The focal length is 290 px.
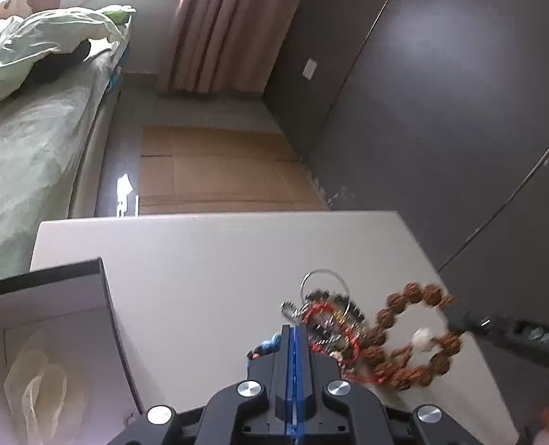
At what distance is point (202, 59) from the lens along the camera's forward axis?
1298 millimetres

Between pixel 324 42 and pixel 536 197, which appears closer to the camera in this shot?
pixel 536 197

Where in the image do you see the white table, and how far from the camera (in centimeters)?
(199, 259), 24.9 centimeters

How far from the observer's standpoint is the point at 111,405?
0.459 feet

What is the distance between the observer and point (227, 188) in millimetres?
1026

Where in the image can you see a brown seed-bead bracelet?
[409, 310]

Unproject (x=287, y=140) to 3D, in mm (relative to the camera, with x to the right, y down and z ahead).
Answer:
(62, -411, 1411)

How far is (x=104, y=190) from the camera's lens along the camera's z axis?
84.6cm

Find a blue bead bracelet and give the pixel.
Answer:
[266,350]

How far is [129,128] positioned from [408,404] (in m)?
1.326

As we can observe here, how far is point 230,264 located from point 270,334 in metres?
0.072

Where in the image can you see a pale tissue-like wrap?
(41, 391)

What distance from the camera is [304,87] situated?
4.099ft

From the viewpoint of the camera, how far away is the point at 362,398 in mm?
69

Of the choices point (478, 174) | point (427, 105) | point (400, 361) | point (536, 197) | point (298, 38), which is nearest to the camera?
point (400, 361)

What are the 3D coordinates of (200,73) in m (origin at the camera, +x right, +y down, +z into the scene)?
(-0.393, -0.788, 1.351)

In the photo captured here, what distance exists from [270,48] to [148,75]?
2.217 ft

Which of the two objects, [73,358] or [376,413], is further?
[73,358]

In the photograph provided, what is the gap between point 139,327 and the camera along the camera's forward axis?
188mm

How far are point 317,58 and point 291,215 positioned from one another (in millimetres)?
1110

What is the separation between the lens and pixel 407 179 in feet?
2.543
